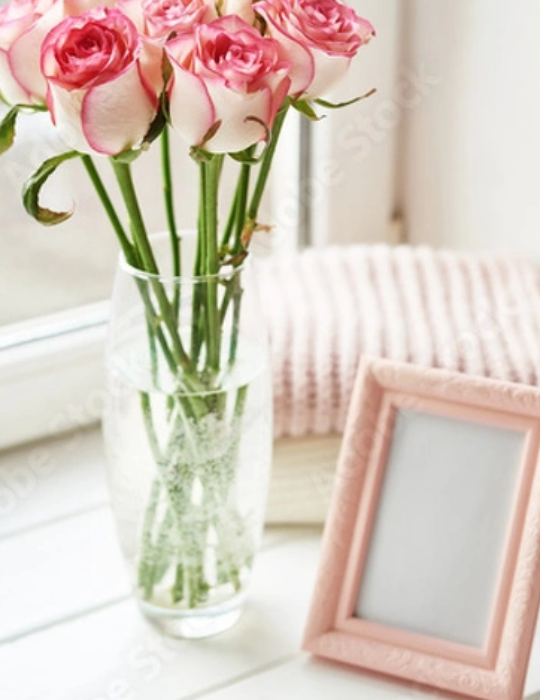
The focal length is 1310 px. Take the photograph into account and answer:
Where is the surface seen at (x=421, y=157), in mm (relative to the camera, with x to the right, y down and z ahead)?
(146, -185, 1258)

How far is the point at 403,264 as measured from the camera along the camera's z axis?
1142 millimetres

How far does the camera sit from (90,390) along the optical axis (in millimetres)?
1181

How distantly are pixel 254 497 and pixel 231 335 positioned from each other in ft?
0.42

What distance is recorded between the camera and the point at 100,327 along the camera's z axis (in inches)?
46.3

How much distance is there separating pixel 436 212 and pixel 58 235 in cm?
37

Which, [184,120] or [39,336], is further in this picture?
[39,336]

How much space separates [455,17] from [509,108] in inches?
3.9

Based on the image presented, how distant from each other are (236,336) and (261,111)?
0.64 ft

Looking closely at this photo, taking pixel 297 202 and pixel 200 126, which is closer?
pixel 200 126

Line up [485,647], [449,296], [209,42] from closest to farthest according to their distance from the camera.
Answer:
1. [209,42]
2. [485,647]
3. [449,296]

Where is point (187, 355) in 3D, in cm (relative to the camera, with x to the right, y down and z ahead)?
(-5, 0, 84)

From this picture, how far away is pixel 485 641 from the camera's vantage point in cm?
85

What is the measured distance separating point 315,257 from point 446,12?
253mm

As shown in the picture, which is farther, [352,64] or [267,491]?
[352,64]

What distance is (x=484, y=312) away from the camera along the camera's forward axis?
1.08 meters

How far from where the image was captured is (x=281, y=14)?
0.72 m

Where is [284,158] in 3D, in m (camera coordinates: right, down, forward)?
(0.01, -0.18, 1.25)

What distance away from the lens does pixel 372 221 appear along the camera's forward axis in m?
1.29

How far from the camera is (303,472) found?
1055 millimetres

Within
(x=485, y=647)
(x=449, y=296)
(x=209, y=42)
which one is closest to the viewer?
(x=209, y=42)

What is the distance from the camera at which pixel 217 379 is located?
0.85 meters

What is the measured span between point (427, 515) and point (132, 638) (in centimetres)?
23
